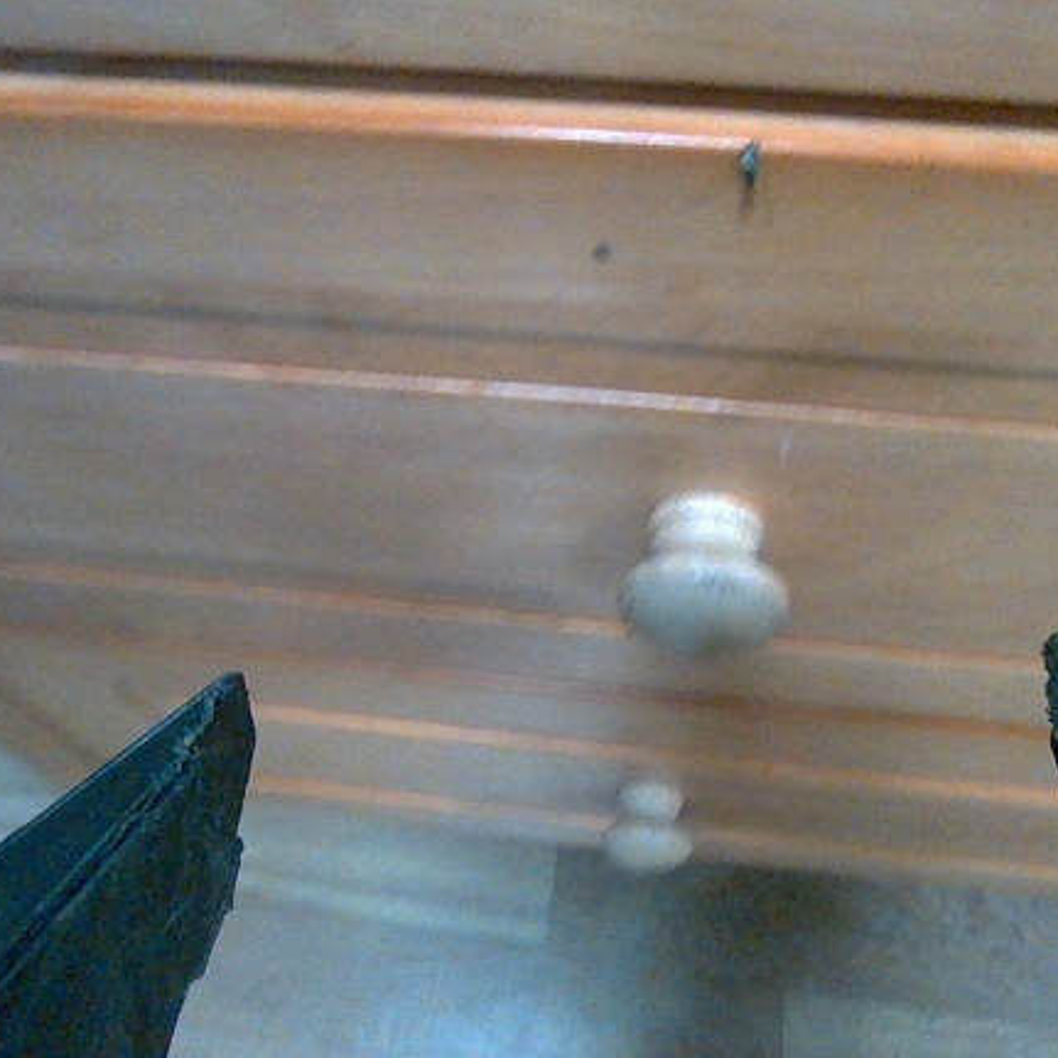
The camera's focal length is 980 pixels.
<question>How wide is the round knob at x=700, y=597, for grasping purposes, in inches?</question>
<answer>0.8 inches.</answer>
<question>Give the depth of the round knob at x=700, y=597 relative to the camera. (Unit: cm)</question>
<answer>14.4 centimeters.</answer>
